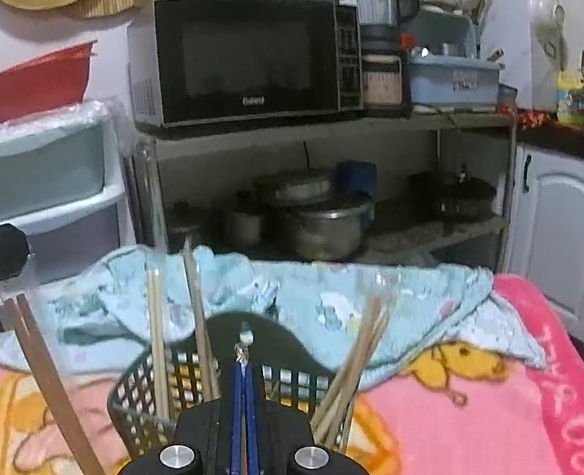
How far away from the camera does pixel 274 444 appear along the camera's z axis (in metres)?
0.085

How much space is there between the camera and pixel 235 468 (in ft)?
0.247

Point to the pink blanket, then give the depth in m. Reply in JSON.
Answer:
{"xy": [487, 436], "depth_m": 0.362}

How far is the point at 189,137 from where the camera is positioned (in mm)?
792

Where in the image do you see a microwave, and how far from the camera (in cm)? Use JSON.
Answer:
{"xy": [246, 57], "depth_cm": 79.0}

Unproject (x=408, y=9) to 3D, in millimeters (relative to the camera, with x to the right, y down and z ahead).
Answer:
(319, -596, 966)

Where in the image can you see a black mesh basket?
[142,402]

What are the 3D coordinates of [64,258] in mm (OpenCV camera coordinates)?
(-468, 39, 785)

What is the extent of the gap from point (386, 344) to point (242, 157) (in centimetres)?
87.5

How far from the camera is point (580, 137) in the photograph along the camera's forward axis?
3.502 ft

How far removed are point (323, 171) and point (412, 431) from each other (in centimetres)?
86.2

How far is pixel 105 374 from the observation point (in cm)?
46.8

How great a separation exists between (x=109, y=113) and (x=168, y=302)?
1.312 ft

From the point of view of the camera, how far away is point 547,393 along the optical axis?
1.304ft

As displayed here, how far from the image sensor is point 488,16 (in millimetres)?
1469

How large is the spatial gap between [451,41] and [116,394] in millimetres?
1437

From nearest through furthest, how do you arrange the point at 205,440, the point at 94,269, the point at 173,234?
1. the point at 205,440
2. the point at 94,269
3. the point at 173,234

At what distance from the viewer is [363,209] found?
1.029 m

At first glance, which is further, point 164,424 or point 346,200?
point 346,200

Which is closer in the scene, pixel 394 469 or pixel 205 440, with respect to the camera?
pixel 205 440

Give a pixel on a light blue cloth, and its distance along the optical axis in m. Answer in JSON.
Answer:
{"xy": [294, 298], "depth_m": 0.558}
